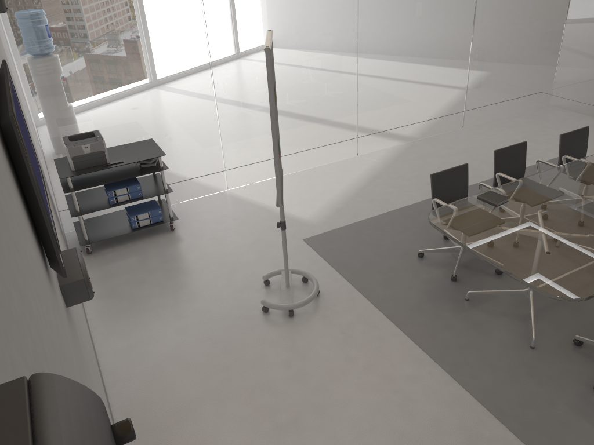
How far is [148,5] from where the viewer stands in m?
4.98

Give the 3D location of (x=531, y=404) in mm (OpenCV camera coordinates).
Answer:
(1479, 1146, 3243)

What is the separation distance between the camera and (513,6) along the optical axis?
7157 millimetres

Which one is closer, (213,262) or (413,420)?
(413,420)

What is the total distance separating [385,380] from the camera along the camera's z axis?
348cm

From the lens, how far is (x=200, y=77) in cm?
551

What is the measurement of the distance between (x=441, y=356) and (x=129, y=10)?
13.7ft

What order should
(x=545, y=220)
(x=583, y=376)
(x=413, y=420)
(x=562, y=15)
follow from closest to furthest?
1. (x=413, y=420)
2. (x=583, y=376)
3. (x=545, y=220)
4. (x=562, y=15)

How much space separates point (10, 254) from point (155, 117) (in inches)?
185

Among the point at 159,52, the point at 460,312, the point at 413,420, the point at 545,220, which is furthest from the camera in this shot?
the point at 159,52

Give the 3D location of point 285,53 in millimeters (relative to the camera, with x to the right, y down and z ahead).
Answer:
(-135, -1923, 5851)

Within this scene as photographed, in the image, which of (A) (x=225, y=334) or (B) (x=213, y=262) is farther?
(B) (x=213, y=262)

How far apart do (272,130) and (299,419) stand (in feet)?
6.05

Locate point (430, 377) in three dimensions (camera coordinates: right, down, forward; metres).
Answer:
(0.90, 1.05, 3.48)

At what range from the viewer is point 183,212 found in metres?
5.79

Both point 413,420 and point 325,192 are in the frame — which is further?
point 325,192

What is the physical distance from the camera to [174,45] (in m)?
5.25

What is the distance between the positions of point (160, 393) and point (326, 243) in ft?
7.16

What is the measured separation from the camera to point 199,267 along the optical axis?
480 cm

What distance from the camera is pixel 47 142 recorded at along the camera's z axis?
5064 millimetres

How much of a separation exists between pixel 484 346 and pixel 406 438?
101cm

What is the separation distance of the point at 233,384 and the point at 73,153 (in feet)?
8.73

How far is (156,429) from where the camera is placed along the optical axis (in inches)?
128
